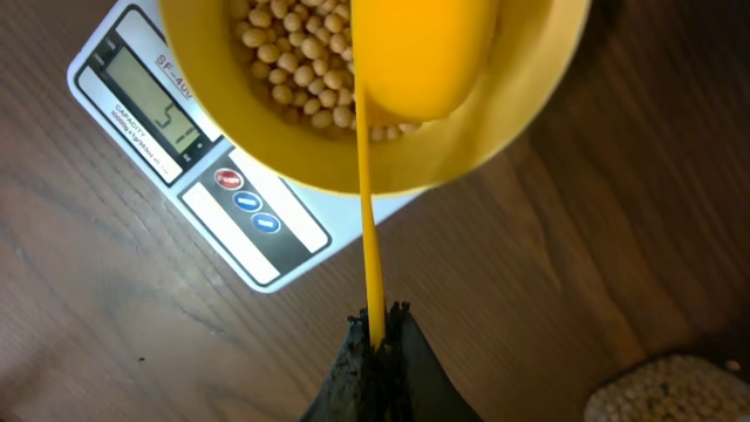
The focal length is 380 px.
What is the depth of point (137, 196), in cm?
21.7
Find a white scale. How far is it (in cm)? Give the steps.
Position in the image: (274, 224)
Edge pixels: (92, 35), (322, 261)
Size in the image = sqrt((322 - 92)^2 + (261 - 35)^2) = 322 px
Real size: about 15.1 cm
Depth = focal length * real size / size in the image = 380 * 15.1 / 322 = 17.8 cm
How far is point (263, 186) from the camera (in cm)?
18.8
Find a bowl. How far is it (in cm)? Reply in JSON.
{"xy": [420, 160], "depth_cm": 13.2}
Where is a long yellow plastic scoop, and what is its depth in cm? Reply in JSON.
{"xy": [420, 39], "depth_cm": 10.3}
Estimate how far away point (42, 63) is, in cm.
19.7
